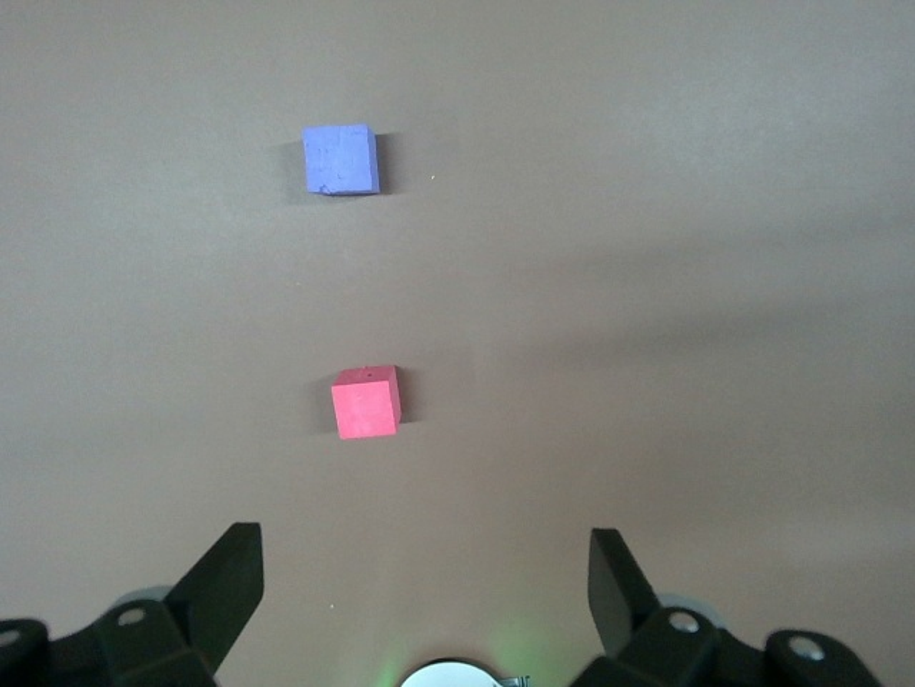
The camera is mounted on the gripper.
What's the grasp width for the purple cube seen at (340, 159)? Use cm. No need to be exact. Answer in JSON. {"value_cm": 7}
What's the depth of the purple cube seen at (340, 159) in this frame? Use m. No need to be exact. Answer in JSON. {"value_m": 0.52}
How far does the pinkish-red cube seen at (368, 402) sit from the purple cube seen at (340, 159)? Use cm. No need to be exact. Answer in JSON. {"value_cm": 24}
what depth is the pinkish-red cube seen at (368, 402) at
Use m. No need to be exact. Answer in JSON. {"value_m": 0.57}
